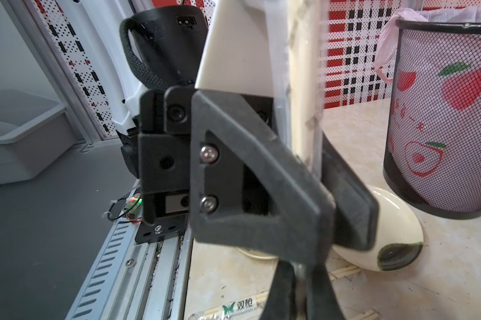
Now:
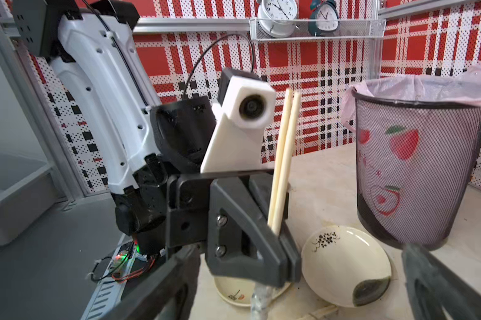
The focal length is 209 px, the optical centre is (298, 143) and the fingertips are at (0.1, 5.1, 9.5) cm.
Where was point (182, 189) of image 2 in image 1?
[170, 102]
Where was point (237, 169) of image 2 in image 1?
[243, 92]
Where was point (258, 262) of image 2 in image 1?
[270, 219]
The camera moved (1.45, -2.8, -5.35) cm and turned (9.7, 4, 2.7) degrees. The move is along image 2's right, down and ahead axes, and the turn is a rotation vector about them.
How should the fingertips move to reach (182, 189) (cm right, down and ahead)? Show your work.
Match in image 1: (170, 102)
Lens distortion: small, but non-square pixels can throw off triangulation
Depth by eye ≈ 14.7 cm
Right of the camera = (x - centre x) * depth / focal length = (182 - 298) * 14.7 / 209 = -8.2 cm
Down from the camera = (y - centre y) * depth / focal length = (189 - 143) * 14.7 / 209 = 3.2 cm
Offset = (right, down, depth) - fingertips = (-8.2, 3.2, 14.7) - (0.1, 5.1, 9.5) = (-8.3, -1.9, 5.2) cm
Would the fingertips close on that exact spot? no
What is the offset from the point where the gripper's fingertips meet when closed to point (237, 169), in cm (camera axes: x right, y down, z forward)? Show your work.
Match in image 1: (243, 92)
Lens distortion: small, but non-square pixels can throw off triangulation
Depth by eye ≈ 19.1 cm
Right of the camera = (x - centre x) * depth / focal length = (237 - 298) * 19.1 / 209 = -5.6 cm
Down from the camera = (y - centre y) * depth / focal length = (169 - 143) * 19.1 / 209 = 2.4 cm
Offset = (right, down, depth) - fingertips = (-5.6, 2.4, 19.1) - (0.1, 5.1, 9.5) = (-5.7, -2.7, 9.6) cm
Would the fingertips close on that exact spot? no
